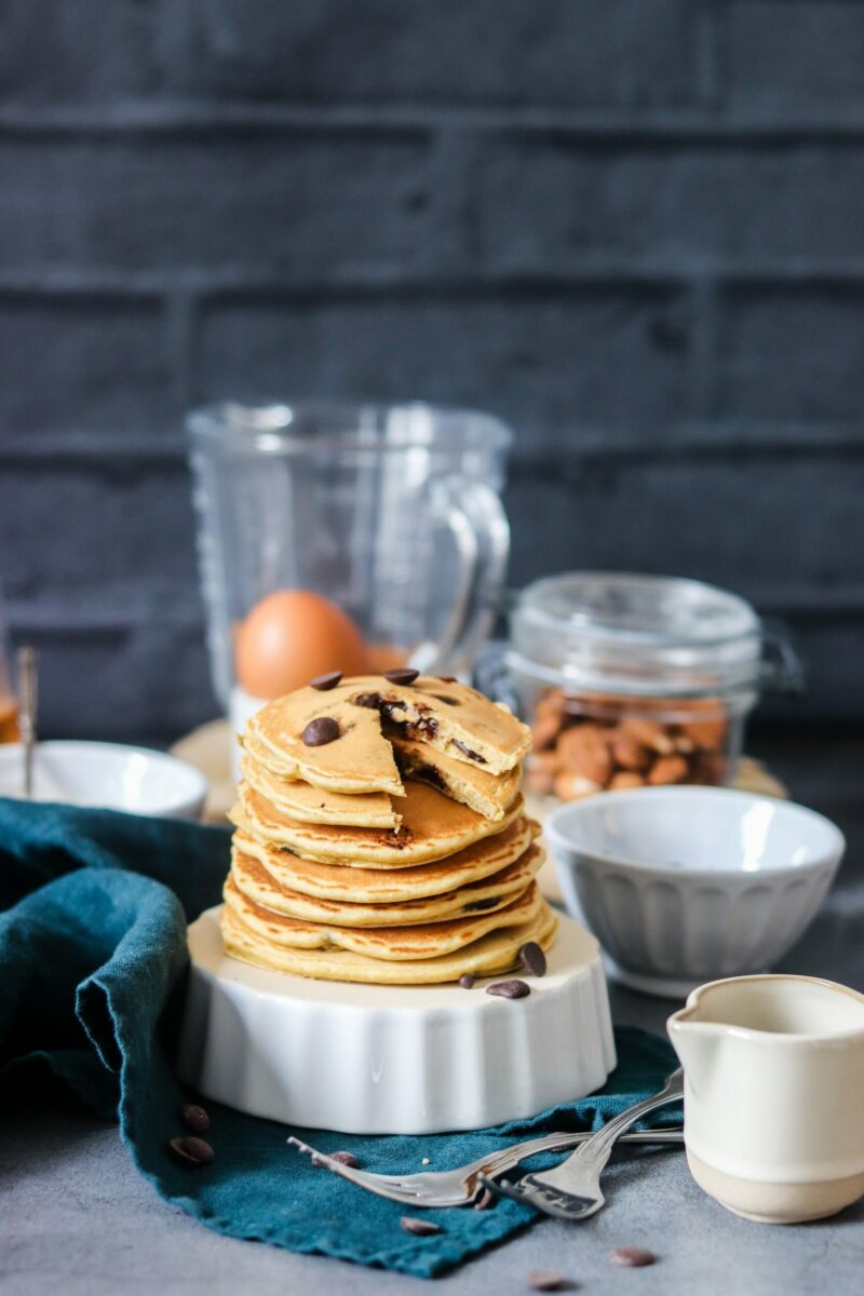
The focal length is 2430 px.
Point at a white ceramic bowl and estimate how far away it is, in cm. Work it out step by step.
Pixel: (692, 880)
Edge pixels: (559, 877), (832, 880)
Span in the image = √((832 − 559)² + (880 − 877)²) = 273 px
Real span ≈ 10.3 cm
Distance = focal length × real span ÷ span in the image = 2430 × 10.3 ÷ 273 = 91.7 cm
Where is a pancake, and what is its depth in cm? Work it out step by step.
Pixel: (390, 971)
Edge pixels: (232, 955), (551, 945)
Span in the image = √((551 − 232)² + (955 − 945)²) = 319 px
Real span ≈ 10.5 cm
Distance = focal length × real span ÷ span in the image = 2430 × 10.5 ÷ 319 = 80.0 cm
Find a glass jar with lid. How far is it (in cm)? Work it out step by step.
Pixel: (635, 680)
Edge pixels: (513, 686), (796, 670)
Span in the image = √((796 − 513)² + (686 − 670)²) = 283 px
Real span ≈ 12.5 cm
Distance = focal length × real span ÷ span in the image = 2430 × 12.5 ÷ 283 = 107.3 cm
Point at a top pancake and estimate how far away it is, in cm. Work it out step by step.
Pixel: (382, 719)
Edge pixels: (251, 734), (525, 727)
Span in the image = √((525 − 251)² + (734 − 727)²) = 274 px
Real span ≈ 9.3 cm
Distance = focal length × real span ÷ span in the image = 2430 × 9.3 ÷ 274 = 82.5 cm
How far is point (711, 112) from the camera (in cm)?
131.6
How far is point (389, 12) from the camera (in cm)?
128.9
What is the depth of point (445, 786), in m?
0.81
